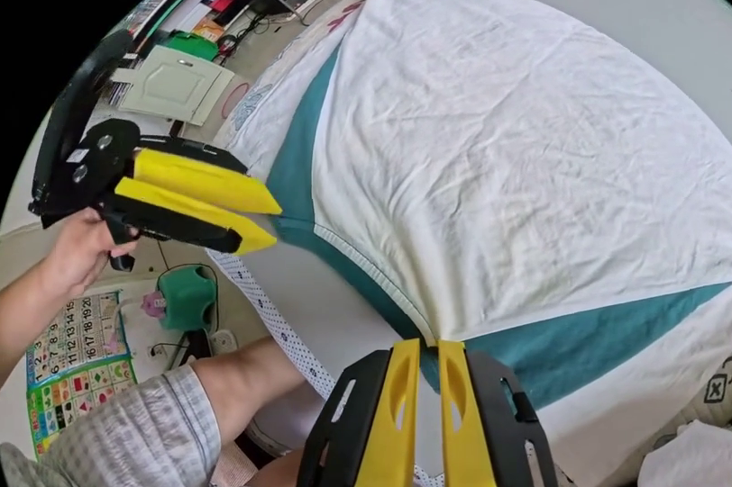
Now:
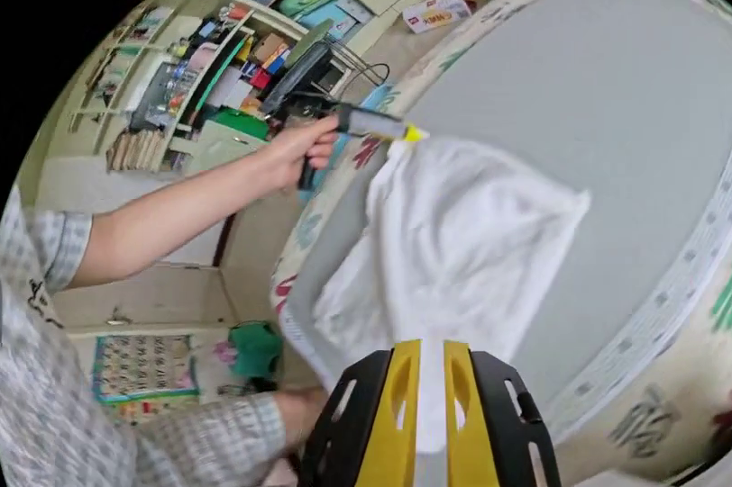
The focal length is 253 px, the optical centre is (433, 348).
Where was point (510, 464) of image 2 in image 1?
on the gripper
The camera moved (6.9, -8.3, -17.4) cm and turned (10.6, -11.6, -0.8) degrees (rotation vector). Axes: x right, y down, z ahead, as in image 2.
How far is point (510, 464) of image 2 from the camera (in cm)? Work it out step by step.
In image 1: it moves with the camera, so can't triangulate
Depth by eye ≈ 6.5 cm
